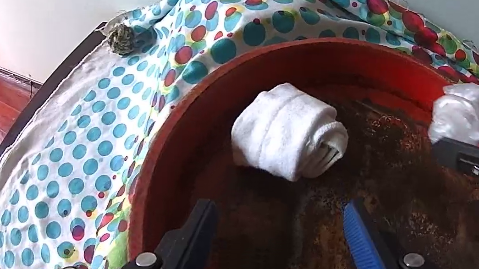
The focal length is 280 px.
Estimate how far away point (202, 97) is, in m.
0.180
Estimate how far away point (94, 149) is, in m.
0.332
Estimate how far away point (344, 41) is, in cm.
23.9
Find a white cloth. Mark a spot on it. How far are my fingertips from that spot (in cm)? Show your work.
Where the fingertips would meet: at (279, 202), depth ≈ 13.1 cm
White cloth: at (288, 134), depth ≈ 16.2 cm
Ahead = object depth − fingertip depth = 16.2 − 13.1 = 3.1 cm
Right of the fingertips ≈ 0.5 cm
Down from the fingertips ≈ -3.2 cm
Total distance = √(ahead² + right² + down²) = √(3.1² + 0.5² + (-3.2)²) = 4.5 cm
